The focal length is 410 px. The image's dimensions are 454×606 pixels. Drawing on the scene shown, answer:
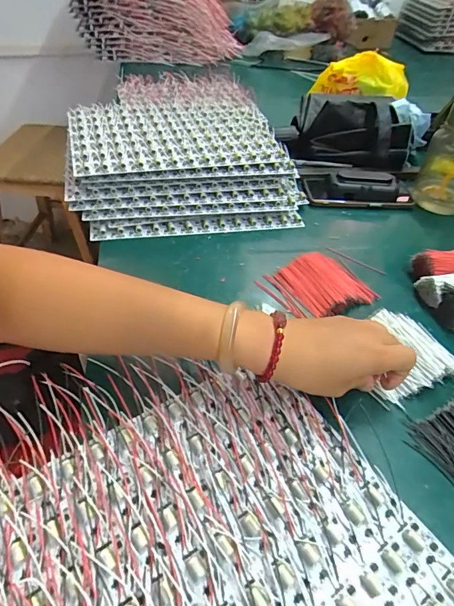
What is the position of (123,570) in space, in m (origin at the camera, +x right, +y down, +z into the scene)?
(-0.066, 0.170, 0.264)

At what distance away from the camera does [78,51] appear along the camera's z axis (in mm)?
1118

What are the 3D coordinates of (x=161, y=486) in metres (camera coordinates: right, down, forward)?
(-0.048, 0.135, 0.303)

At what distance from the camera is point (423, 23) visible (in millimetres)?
1136

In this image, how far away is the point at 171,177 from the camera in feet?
1.77

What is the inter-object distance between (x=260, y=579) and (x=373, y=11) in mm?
1392

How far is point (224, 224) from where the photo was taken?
0.56 metres

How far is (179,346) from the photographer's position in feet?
1.09

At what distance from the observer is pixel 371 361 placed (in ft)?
1.05

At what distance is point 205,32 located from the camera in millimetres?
1066

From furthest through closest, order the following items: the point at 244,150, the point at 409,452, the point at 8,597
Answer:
the point at 244,150
the point at 409,452
the point at 8,597

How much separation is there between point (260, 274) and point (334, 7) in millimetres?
893

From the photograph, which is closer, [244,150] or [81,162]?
[81,162]

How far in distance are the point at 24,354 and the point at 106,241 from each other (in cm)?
30.4

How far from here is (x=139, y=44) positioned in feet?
3.48

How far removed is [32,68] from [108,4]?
360mm

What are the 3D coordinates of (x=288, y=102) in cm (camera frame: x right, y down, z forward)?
(17.1, -56.5, 114.0)

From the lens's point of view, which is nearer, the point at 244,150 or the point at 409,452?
the point at 409,452

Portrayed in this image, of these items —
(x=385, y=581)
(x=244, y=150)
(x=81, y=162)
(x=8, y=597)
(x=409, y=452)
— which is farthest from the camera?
(x=244, y=150)

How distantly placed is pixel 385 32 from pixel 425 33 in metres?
0.11

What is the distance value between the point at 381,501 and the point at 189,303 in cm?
20.9

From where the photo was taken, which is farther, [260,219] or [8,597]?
[260,219]

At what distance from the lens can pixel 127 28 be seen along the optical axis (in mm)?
1037
